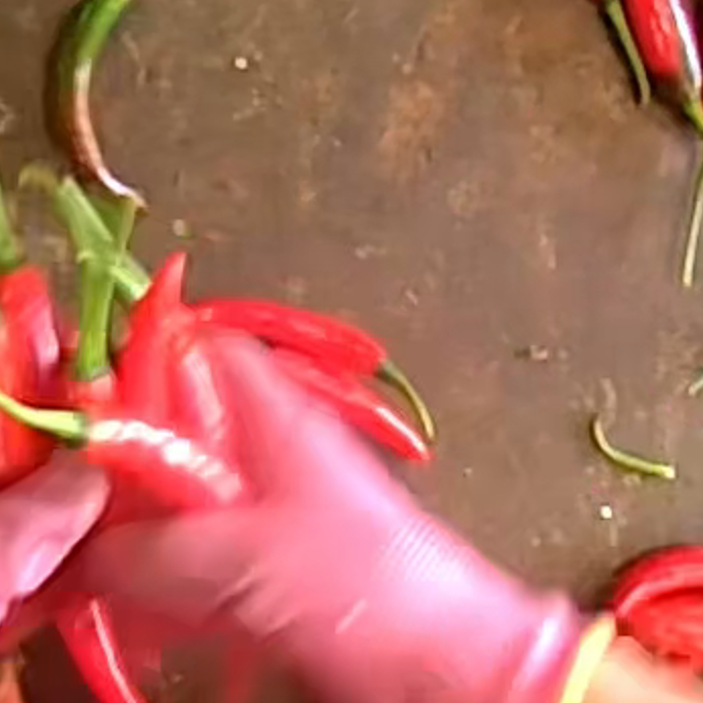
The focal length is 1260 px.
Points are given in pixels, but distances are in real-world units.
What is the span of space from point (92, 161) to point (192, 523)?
7.46 inches

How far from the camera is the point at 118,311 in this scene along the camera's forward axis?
14.51 inches

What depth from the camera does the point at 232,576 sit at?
0.363 metres

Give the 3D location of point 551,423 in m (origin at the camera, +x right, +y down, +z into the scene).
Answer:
(0.087, 0.031, 0.557)

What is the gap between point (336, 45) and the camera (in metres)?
0.513

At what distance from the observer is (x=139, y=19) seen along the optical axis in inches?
19.68

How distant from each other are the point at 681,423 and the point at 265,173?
215 mm

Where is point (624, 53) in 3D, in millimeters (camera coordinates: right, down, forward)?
(114, -125, 520)

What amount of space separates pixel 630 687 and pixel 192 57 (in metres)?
0.296

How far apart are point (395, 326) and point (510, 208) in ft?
0.230

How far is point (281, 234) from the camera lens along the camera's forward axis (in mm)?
527

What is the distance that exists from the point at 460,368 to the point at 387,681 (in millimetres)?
209

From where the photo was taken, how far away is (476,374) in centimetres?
54.9

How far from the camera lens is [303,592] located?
36.1 centimetres

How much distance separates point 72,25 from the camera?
488 mm

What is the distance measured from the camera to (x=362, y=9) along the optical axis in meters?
0.510

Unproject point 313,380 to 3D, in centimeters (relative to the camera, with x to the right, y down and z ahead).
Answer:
(-1.6, 1.2, 52.4)

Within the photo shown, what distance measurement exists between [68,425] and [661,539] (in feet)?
1.065
